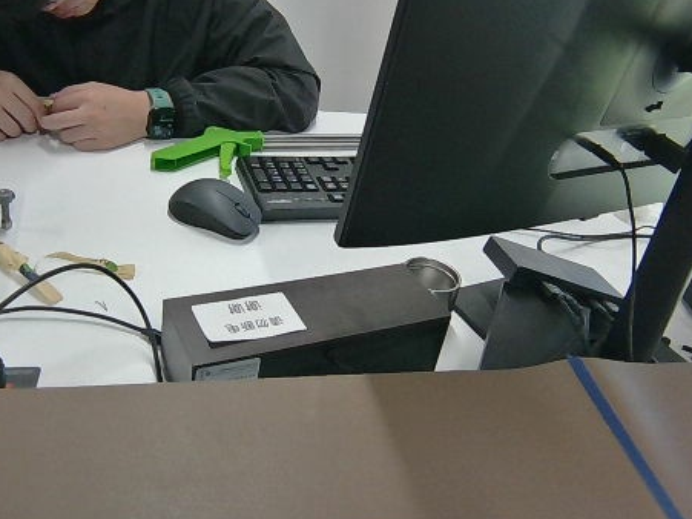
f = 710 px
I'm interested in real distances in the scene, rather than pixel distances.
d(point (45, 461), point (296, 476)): 135 mm.
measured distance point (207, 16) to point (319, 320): 596 mm.
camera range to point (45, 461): 369 mm.
